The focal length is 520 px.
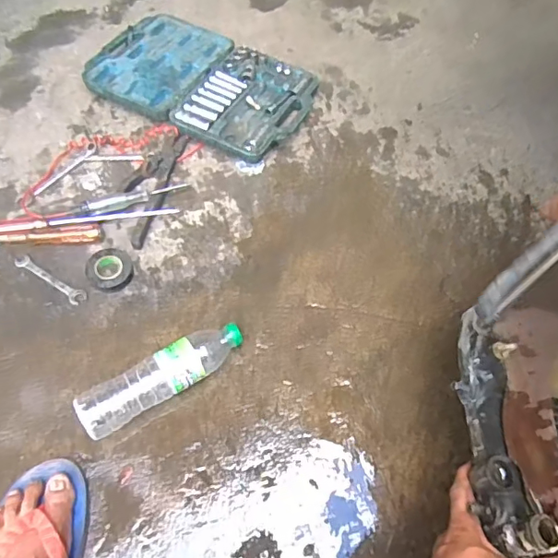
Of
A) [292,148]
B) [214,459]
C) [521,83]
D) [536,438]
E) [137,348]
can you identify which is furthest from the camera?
[521,83]

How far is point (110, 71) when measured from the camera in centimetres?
89.5

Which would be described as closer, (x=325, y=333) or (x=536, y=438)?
(x=536, y=438)

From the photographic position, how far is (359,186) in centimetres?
85.4

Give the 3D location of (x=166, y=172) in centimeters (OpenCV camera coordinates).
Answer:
(-18.2, -17.3, 83.4)

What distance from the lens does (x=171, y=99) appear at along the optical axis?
2.846 ft

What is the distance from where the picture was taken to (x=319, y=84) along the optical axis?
0.93 meters

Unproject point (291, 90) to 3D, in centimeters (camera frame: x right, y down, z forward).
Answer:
(2.3, -33.2, 90.4)

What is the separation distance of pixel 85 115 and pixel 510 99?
77.1cm

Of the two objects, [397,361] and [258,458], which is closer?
[258,458]

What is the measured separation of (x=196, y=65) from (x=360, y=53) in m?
0.32

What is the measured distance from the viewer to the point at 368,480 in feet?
2.11

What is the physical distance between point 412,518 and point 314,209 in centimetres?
46.0

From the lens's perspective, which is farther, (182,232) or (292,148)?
(292,148)

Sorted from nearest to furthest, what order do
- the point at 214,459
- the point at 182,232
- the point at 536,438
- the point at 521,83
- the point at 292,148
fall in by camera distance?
the point at 536,438
the point at 214,459
the point at 182,232
the point at 292,148
the point at 521,83

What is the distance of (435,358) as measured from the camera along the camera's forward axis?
2.414 feet

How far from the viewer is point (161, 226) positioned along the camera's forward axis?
2.613 ft

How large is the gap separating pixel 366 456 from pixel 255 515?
0.16 meters

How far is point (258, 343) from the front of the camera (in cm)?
72.1

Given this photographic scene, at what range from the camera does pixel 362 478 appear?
2.108 ft

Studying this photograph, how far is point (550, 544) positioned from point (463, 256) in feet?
1.52

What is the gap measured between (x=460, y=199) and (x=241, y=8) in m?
0.59

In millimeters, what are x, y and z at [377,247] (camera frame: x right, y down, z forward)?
(154, -49, 804)
